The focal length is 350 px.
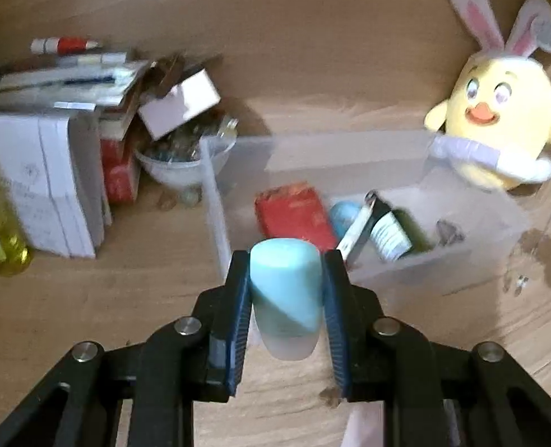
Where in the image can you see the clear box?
(485, 255)

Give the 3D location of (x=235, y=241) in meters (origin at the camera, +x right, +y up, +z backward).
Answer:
(-0.036, -0.017, -0.306)

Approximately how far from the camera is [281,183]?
1.086 ft

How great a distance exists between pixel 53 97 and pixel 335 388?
0.29 meters

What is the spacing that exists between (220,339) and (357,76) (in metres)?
0.39

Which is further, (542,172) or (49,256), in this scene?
(542,172)

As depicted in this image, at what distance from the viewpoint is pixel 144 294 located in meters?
0.26

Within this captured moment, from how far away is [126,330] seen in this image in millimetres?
232

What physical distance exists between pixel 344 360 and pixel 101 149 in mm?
270

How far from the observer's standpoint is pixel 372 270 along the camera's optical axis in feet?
0.65

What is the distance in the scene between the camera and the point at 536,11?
0.947ft

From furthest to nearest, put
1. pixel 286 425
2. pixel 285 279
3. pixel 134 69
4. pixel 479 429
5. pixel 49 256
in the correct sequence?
pixel 49 256 → pixel 134 69 → pixel 286 425 → pixel 285 279 → pixel 479 429

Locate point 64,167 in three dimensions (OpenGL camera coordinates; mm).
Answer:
(-150, 35, -209)

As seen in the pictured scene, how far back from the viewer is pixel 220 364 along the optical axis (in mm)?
75

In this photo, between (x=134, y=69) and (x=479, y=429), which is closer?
(x=479, y=429)

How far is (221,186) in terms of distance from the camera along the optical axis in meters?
0.32

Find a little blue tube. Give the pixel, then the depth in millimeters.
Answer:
(286, 294), 111 millimeters

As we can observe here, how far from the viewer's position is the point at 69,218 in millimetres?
240

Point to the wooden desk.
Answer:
(121, 289)

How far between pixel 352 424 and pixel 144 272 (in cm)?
19.7

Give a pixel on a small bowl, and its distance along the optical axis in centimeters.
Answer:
(183, 169), 30.0 centimeters
